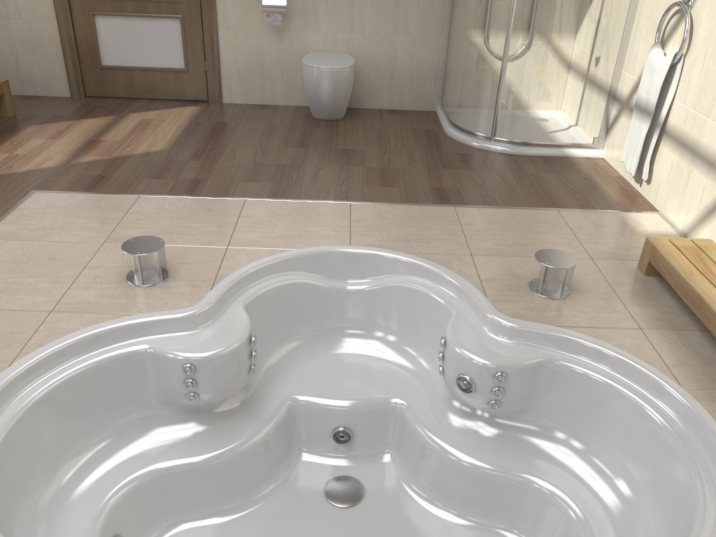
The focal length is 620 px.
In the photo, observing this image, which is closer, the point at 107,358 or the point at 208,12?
the point at 107,358

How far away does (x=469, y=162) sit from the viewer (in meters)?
3.54

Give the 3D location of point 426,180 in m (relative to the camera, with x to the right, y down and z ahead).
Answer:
(0.36, -0.46, 3.26)

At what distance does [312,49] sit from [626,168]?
2227 millimetres

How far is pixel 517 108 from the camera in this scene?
3603mm

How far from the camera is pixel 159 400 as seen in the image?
2.11m

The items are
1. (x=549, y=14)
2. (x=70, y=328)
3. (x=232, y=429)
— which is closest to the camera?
(x=70, y=328)

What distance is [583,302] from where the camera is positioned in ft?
7.42

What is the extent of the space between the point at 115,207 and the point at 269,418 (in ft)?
4.17

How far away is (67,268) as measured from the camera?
2325mm

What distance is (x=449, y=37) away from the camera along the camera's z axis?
4.15 metres

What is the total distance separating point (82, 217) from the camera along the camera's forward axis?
2.71 meters

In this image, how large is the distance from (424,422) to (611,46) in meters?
2.43

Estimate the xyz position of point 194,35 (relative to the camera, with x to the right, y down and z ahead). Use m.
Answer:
(-1.11, -1.58, 4.21)

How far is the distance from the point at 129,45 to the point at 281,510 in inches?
135

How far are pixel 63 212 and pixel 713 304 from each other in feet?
8.50

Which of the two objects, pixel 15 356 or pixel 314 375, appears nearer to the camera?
pixel 15 356

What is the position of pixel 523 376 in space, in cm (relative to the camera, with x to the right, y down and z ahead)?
(54, 35, 204)

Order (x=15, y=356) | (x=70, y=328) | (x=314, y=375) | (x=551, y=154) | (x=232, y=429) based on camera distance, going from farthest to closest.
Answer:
1. (x=551, y=154)
2. (x=314, y=375)
3. (x=232, y=429)
4. (x=70, y=328)
5. (x=15, y=356)

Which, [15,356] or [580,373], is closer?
[15,356]

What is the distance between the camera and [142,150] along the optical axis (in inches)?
137

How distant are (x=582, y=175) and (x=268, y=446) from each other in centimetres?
228

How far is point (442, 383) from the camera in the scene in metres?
2.37
